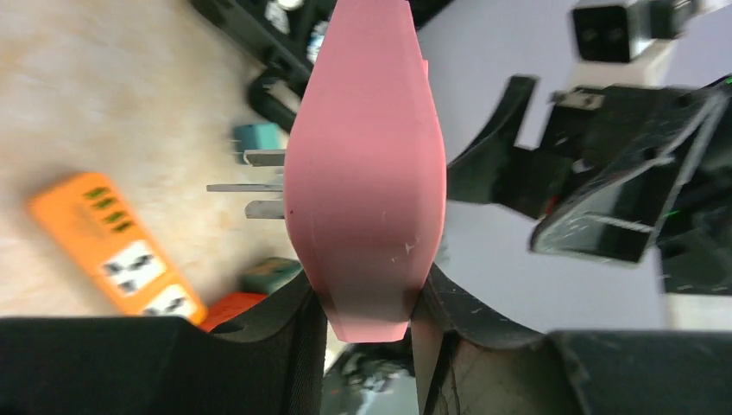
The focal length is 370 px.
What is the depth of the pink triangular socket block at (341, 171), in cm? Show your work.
Physical size ≈ 3.0 cm
Edges: (285, 171), (445, 171)
Size in pixels = 445 - 285 = 160 px
Depth = focal length · physical size / size in pixels = 370 · 3.0 / 160 = 6.9 cm
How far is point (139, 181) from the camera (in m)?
0.32
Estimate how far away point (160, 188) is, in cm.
33.8
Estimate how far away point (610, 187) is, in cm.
19.0
